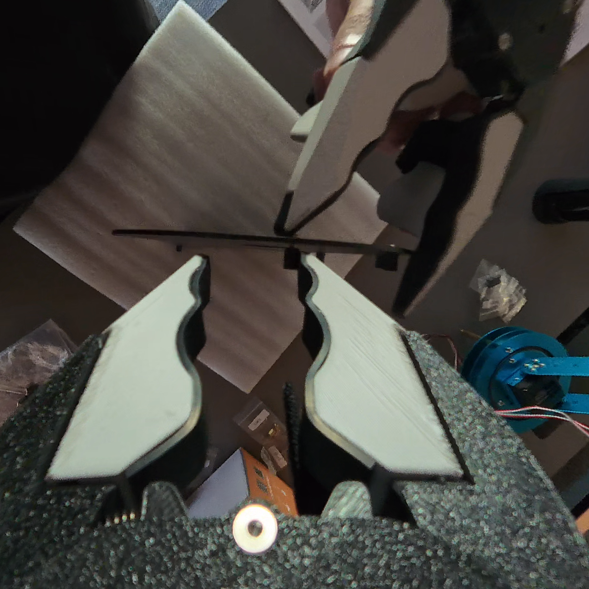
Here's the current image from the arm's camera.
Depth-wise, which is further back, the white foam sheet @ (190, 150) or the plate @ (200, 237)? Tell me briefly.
Farther: the white foam sheet

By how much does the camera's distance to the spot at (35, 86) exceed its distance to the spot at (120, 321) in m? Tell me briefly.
The gap is 0.151 meters.

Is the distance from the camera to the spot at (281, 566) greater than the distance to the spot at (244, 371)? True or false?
False

